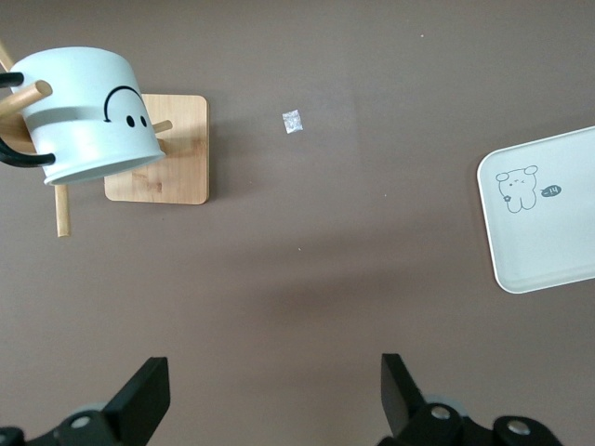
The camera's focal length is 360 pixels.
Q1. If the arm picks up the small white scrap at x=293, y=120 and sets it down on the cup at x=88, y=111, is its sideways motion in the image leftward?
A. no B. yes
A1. B. yes

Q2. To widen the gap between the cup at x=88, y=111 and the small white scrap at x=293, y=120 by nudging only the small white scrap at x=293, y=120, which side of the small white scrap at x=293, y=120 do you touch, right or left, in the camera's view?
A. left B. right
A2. A. left

